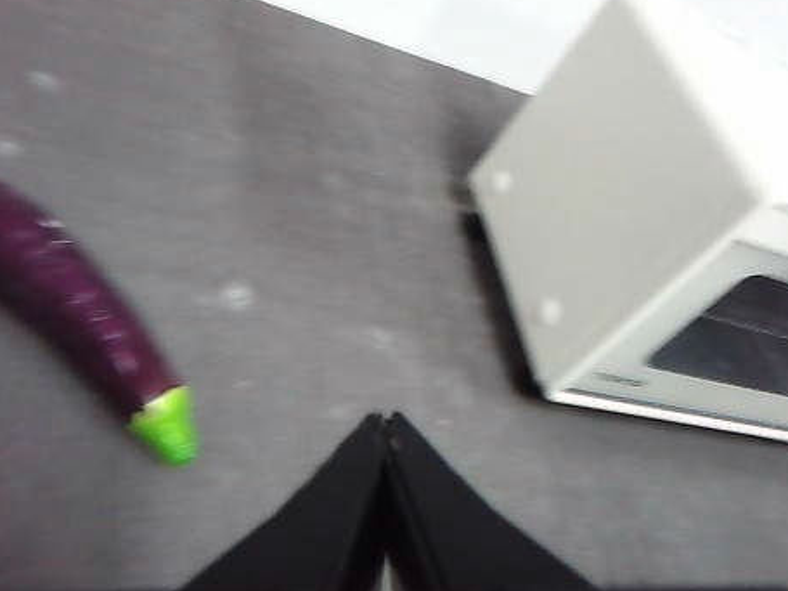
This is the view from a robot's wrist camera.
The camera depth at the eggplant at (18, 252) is 35.0 centimetres.
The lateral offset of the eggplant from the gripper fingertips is 16.3 centimetres to the left.
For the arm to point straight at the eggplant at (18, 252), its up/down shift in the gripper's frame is 4.0 centimetres down.
